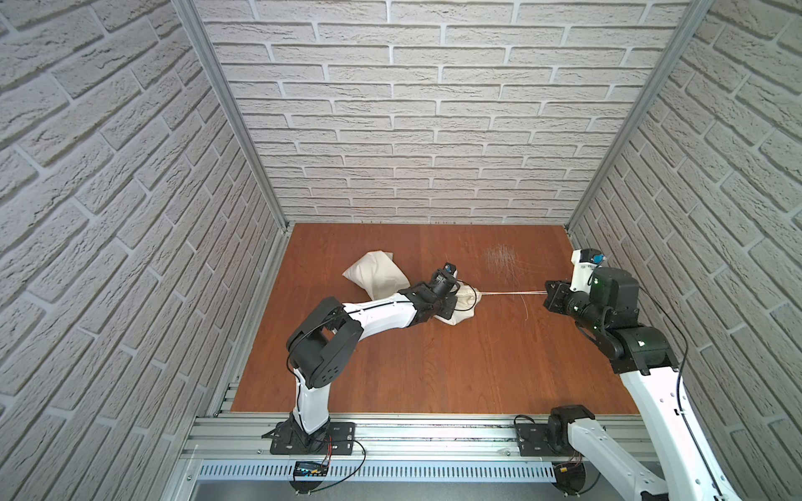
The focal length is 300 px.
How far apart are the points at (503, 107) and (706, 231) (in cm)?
59.3
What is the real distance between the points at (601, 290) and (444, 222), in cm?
79.9
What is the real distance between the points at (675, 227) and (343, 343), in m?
0.858
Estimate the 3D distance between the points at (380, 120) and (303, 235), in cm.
54.7
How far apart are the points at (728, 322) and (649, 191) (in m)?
0.390
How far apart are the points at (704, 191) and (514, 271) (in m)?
0.537
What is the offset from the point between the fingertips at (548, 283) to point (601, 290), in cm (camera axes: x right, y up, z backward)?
-0.1, 0.8, 20.6
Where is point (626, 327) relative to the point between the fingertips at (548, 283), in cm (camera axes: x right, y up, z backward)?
3.5, -5.5, 21.4
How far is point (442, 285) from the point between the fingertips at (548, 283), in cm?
25.4
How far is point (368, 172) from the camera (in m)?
1.080
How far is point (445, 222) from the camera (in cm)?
126.7
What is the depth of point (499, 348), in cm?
91.1
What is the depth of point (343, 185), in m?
1.125
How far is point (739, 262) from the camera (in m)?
0.618
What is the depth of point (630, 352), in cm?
45.4
